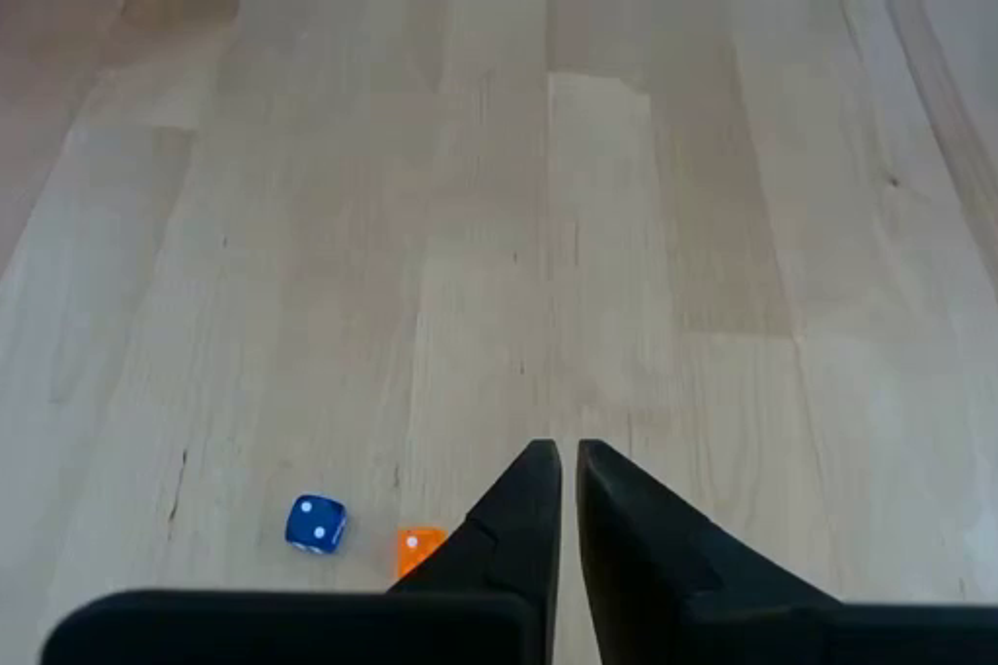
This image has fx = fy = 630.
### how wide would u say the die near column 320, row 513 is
About 1.7 cm, judging by the image.

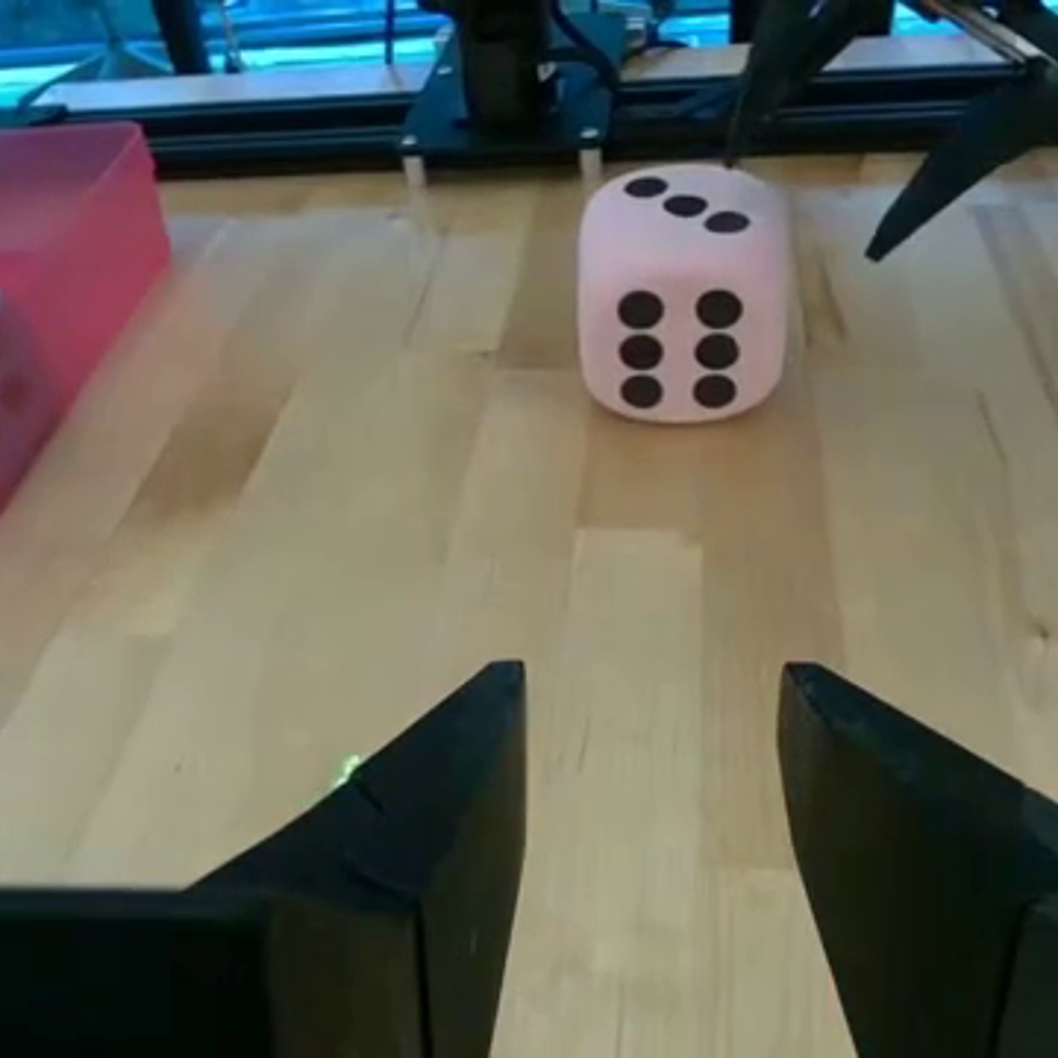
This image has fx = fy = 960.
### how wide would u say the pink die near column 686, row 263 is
About 7.2 cm, judging by the image.

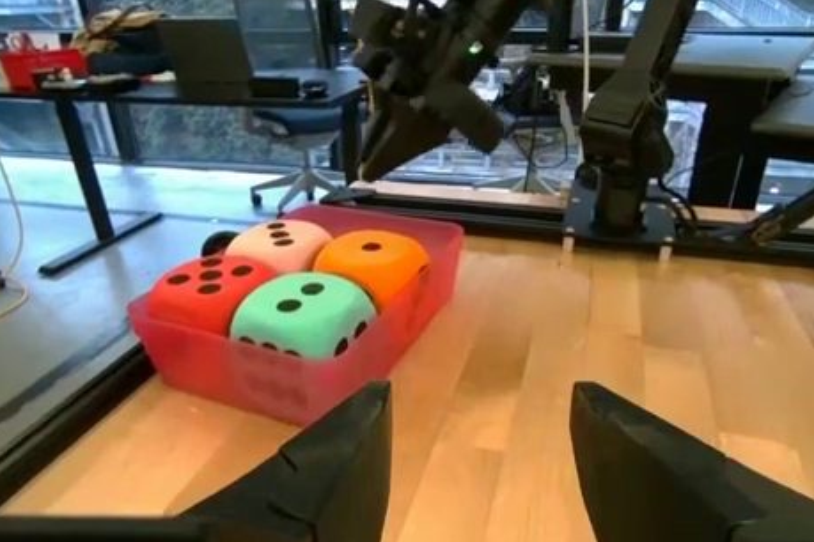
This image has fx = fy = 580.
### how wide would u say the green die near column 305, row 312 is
About 8.4 cm, judging by the image.

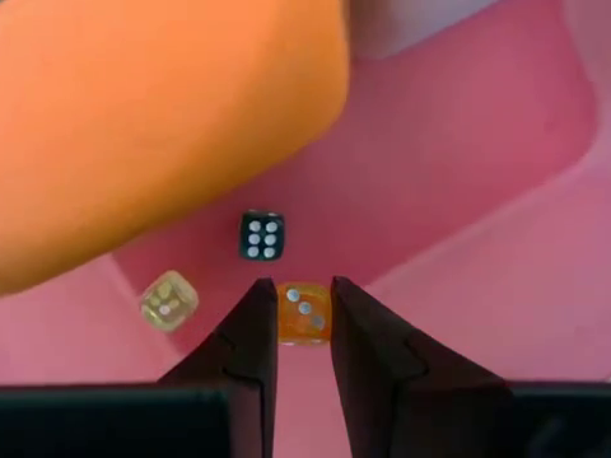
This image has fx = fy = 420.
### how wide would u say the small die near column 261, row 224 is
About 1.2 cm, judging by the image.

